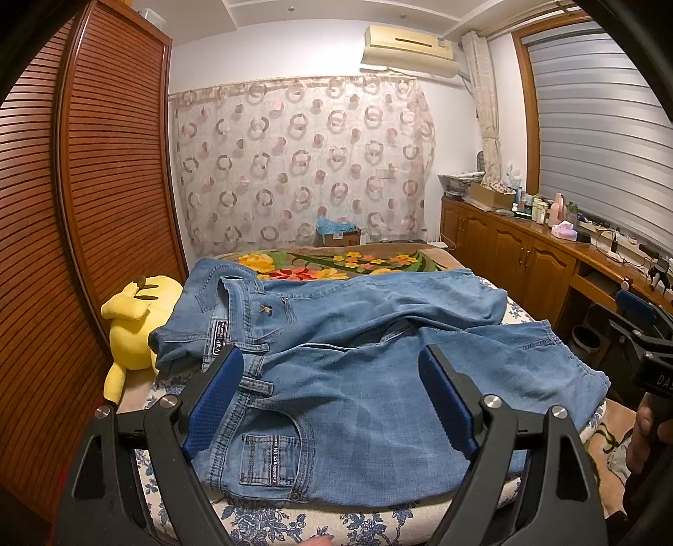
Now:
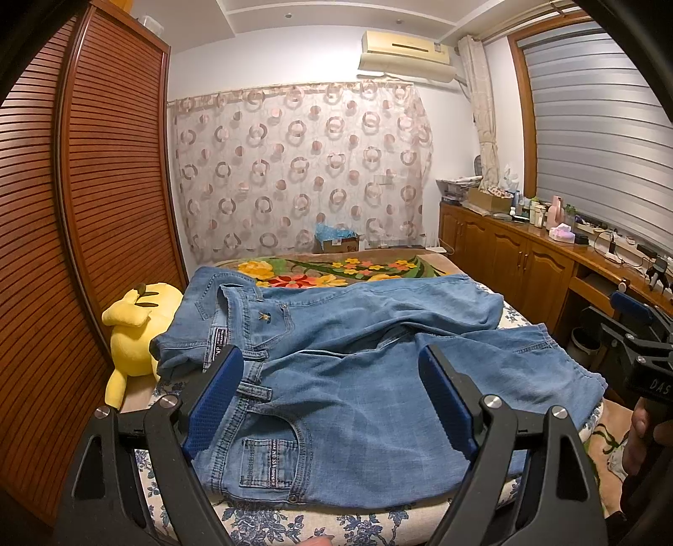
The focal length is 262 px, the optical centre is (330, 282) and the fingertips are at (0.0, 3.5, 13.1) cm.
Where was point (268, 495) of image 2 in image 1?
[269, 493]
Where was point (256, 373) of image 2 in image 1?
[257, 367]
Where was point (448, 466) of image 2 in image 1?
[454, 463]
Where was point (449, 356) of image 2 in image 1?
[452, 352]
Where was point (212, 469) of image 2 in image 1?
[211, 466]
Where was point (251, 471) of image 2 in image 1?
[252, 468]
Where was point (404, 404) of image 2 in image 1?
[408, 399]
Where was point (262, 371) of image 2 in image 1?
[263, 365]
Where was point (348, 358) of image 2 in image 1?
[351, 352]
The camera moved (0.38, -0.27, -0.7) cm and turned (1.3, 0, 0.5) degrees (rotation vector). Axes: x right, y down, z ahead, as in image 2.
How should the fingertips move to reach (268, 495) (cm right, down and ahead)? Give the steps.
Same point in image 1: (269, 493)
Lens distortion: too large to triangulate
Depth ≈ 16.5 cm
Right of the camera ≈ -5.3 cm
Down from the camera ≈ 18.4 cm
From the fingertips = (right, down, depth) - fingertips = (-5.3, 18.4, 16.5) - (0.0, 3.5, 13.1) = (-5.3, 14.9, 3.4) cm
Between the fingers? no
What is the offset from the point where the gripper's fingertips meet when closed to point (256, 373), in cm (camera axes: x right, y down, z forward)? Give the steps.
Same point in image 1: (257, 367)
Lens distortion: small
Without the rotation = (257, 367) rotated by (-1.3, 0, -0.5) degrees = (257, 374)
Parallax in x = 257 - 256 = 1 px, too small to triangulate
Depth ≈ 25.0 cm
Right of the camera ≈ -7.6 cm
Down from the camera ≈ 9.4 cm
From the fingertips = (right, down, depth) - fingertips = (-7.6, 9.4, 25.0) - (0.0, 3.5, 13.1) = (-7.6, 5.9, 11.9) cm
Between the fingers? no
